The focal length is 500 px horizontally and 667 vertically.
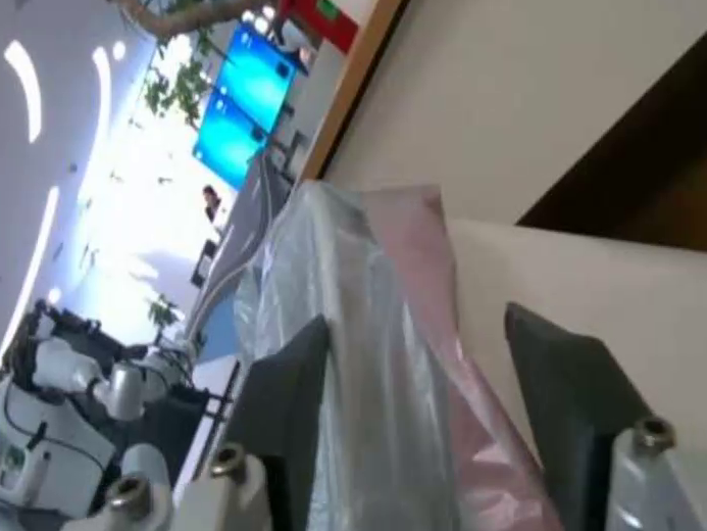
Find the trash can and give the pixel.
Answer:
(667, 286)

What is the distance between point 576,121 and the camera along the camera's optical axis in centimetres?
35.2

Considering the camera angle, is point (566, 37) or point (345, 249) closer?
point (345, 249)

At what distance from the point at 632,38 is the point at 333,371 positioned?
0.28 metres

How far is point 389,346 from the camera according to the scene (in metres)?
0.13

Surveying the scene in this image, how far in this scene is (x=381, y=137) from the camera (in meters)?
0.41

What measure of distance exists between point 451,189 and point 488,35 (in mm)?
113

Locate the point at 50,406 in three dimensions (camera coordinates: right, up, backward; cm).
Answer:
(-87.2, -30.7, -146.0)

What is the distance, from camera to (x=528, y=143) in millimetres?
374

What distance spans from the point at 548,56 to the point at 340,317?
0.26 meters

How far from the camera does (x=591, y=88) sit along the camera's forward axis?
0.33 meters

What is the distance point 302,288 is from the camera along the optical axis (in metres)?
0.15

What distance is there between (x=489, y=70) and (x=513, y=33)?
0.03m

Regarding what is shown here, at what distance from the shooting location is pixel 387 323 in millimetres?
136

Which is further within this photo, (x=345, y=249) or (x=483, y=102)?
(x=483, y=102)

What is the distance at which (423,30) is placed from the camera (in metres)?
0.34

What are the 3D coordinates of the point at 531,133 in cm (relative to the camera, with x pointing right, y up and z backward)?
(13.3, 7.4, -36.8)
